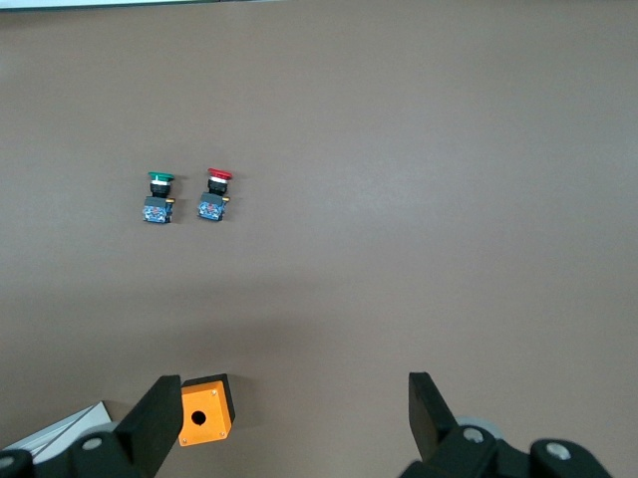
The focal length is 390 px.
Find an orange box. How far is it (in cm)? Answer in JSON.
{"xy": [204, 410], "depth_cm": 57.2}
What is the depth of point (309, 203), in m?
0.62
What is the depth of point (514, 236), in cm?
62.8
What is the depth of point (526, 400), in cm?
64.1
